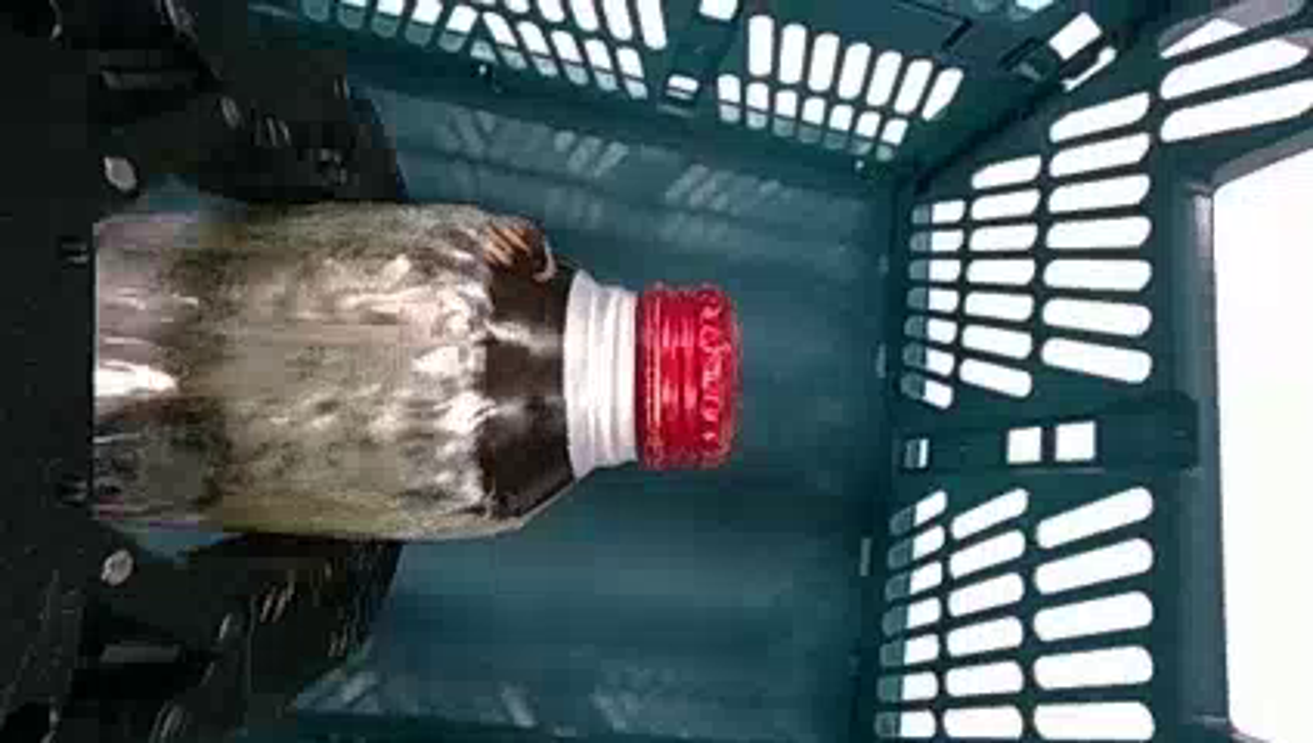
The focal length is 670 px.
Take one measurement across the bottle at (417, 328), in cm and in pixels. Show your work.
Actual span ≈ 6.7 cm
Edges: (412, 537), (420, 206)
Span in the image = √((420 - 412)² + (537 - 206)²) = 331 px
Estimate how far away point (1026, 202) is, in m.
0.25
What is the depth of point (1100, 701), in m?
0.18
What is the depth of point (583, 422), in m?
0.13
